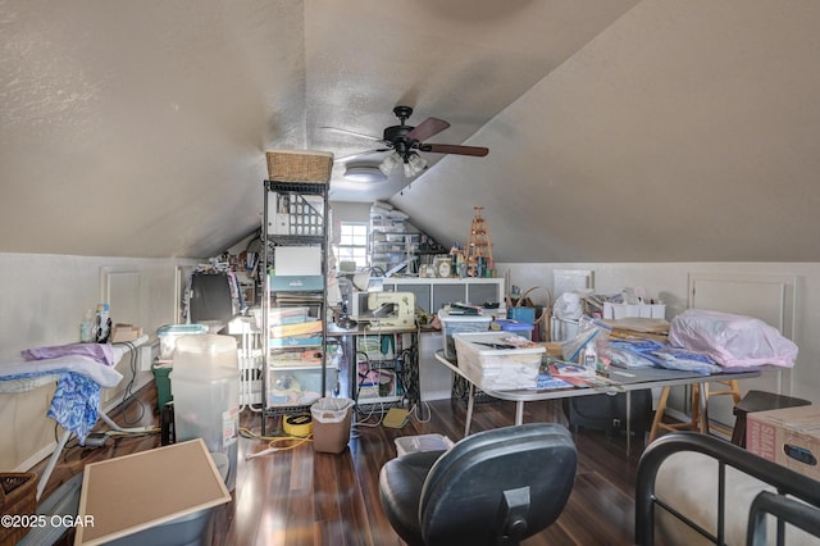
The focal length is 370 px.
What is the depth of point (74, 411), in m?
1.783
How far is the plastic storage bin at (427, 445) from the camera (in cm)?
225.3
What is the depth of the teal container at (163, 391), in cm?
298.0
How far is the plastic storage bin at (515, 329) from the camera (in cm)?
250.2
